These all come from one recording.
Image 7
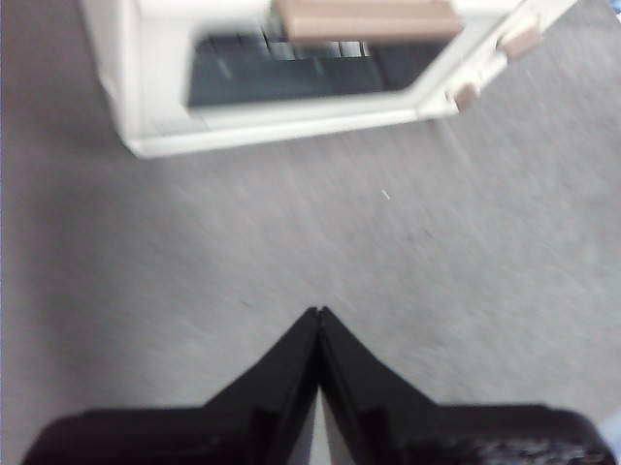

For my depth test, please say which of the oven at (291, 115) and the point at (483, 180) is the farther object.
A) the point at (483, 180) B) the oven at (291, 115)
A) the point at (483, 180)
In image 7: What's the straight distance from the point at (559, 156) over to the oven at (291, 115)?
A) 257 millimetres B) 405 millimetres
B) 405 millimetres
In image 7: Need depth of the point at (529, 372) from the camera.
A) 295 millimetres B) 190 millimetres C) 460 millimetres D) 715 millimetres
C) 460 millimetres
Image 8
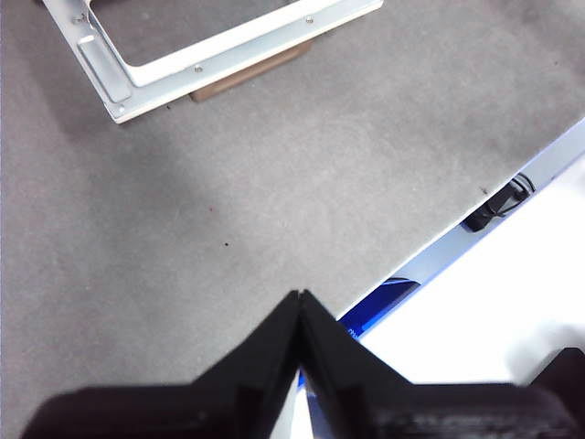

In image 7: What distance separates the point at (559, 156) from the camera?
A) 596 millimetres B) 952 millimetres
A) 596 millimetres
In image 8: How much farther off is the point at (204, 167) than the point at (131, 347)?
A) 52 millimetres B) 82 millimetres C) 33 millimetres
A) 52 millimetres
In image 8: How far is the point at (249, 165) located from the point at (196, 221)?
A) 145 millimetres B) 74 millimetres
B) 74 millimetres
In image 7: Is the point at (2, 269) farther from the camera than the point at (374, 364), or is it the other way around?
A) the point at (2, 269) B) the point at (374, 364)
A) the point at (2, 269)
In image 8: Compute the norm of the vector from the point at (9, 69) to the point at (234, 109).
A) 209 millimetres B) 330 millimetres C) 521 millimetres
A) 209 millimetres
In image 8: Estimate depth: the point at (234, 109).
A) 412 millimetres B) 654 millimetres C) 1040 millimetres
A) 412 millimetres
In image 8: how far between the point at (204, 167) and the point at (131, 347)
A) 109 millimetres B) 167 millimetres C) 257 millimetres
B) 167 millimetres
